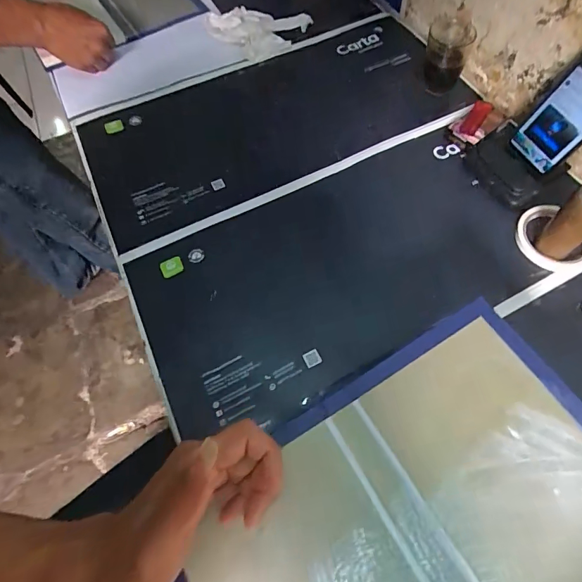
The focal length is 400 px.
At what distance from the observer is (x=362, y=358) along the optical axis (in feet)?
1.453

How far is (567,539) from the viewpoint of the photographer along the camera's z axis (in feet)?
0.875

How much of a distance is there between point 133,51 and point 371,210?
1.956 feet

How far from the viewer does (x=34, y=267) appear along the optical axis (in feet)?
4.549

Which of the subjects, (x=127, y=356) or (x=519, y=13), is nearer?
(x=519, y=13)

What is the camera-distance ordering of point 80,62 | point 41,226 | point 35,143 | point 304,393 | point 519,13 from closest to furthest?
1. point 304,393
2. point 519,13
3. point 80,62
4. point 35,143
5. point 41,226

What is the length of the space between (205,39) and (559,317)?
739mm

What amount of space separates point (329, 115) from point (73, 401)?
111.6cm

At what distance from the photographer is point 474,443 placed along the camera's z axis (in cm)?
29.6

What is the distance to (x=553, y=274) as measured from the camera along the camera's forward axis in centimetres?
46.7

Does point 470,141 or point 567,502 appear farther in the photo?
point 470,141

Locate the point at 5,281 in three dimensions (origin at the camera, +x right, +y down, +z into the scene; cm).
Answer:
(-96.0, -3.8, 140.7)

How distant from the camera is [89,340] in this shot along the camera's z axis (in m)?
1.455

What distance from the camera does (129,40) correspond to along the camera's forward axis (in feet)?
2.476

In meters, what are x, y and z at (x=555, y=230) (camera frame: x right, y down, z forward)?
(0.299, -0.069, 0.424)

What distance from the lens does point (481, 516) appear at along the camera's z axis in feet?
0.925

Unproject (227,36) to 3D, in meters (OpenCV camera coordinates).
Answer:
(-0.115, -0.467, 0.698)

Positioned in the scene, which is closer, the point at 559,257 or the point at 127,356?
the point at 559,257

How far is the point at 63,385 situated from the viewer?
1316mm

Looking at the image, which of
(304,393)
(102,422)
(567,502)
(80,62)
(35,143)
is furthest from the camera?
(102,422)

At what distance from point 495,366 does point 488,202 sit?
0.301 m

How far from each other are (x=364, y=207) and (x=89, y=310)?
1203mm

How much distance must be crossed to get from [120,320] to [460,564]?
1.367 metres
